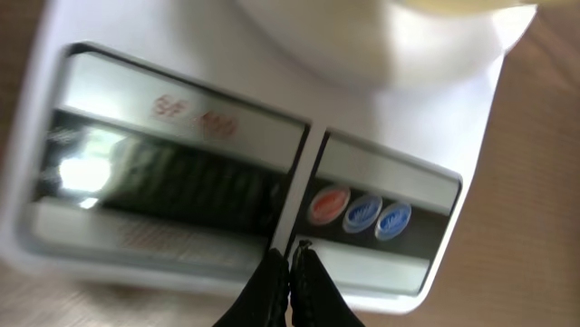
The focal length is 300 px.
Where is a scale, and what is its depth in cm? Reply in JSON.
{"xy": [178, 173], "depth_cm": 8.3}
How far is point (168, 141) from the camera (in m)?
0.080
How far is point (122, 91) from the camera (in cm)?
7.5
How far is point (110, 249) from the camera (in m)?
0.081
